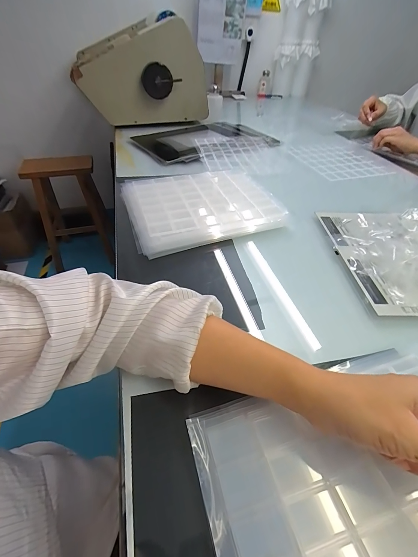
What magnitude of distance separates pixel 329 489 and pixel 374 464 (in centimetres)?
4.6

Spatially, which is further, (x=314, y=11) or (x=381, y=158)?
(x=314, y=11)

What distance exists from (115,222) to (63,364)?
520 millimetres

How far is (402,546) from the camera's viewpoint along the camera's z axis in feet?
0.61

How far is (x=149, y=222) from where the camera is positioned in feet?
1.54

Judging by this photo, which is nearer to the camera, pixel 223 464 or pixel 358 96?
pixel 223 464

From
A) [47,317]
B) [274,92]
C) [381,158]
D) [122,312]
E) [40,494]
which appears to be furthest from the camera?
[274,92]

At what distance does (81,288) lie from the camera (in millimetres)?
247

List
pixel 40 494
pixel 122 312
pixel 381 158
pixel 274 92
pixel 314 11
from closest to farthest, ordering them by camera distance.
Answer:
pixel 122 312 < pixel 40 494 < pixel 381 158 < pixel 314 11 < pixel 274 92

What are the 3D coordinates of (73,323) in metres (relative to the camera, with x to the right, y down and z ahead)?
(-0.114, 0.038, 0.223)

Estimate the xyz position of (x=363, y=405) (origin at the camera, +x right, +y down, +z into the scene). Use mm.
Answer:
(112, 92, 191)

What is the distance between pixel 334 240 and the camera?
0.47 m

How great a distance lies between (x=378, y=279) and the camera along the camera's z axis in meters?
0.40

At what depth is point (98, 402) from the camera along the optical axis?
1.842 feet

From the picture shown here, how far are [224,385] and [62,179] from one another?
183.3 cm

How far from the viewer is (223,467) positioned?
219mm

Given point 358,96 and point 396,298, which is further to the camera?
point 358,96

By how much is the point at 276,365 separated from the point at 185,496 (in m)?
0.36

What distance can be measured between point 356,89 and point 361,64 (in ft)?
0.35

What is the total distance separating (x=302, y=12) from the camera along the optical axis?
3.967ft

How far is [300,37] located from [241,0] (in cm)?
37.5

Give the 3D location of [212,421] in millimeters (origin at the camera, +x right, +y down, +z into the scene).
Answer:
(4, 132, 245)

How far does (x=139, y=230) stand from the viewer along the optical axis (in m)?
0.47
